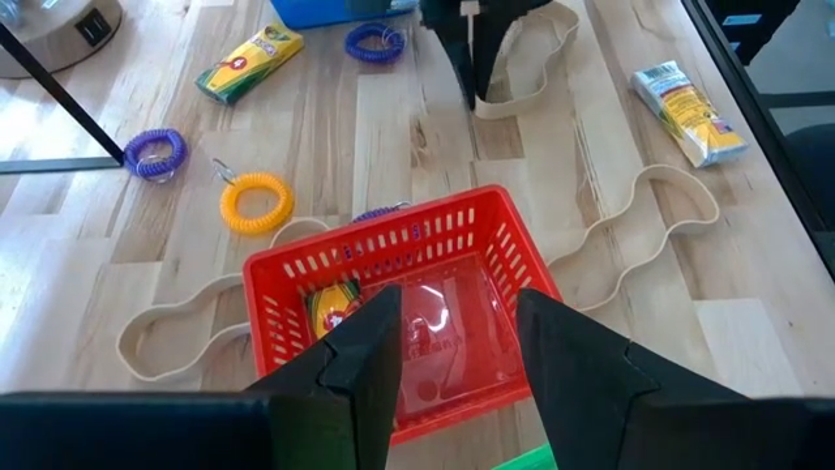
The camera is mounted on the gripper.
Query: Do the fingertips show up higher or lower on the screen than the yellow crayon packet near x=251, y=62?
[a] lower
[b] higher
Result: [a] lower
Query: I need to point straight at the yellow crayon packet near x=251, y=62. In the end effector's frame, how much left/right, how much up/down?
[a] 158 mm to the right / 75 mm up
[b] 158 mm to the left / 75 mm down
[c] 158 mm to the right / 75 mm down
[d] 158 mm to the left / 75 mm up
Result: [d] 158 mm to the left / 75 mm up
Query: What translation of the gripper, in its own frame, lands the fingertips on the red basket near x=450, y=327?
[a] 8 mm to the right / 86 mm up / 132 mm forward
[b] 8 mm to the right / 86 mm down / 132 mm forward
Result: [b] 8 mm to the right / 86 mm down / 132 mm forward
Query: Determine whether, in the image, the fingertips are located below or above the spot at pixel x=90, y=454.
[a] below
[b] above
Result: [b] above
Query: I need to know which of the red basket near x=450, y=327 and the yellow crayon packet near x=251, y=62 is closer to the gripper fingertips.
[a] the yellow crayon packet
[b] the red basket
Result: [b] the red basket
